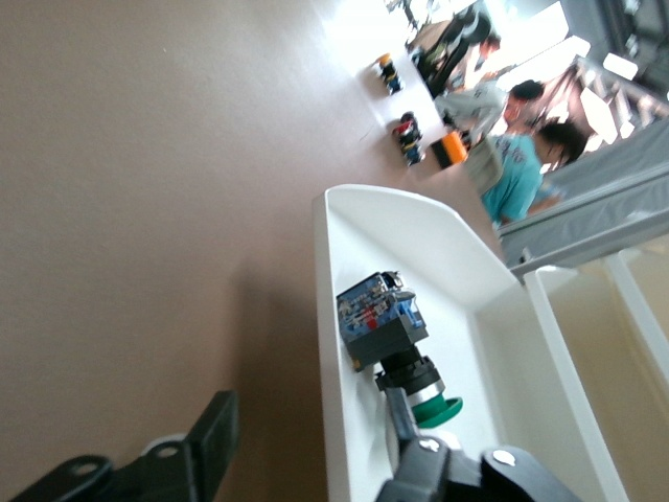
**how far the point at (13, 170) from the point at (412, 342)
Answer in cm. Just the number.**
19.6

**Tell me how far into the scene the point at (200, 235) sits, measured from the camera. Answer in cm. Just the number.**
25.7

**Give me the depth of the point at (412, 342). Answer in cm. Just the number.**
19.2

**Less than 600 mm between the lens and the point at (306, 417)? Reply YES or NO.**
YES

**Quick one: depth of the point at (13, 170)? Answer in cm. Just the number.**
17.8

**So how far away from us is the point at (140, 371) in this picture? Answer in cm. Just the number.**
19.1

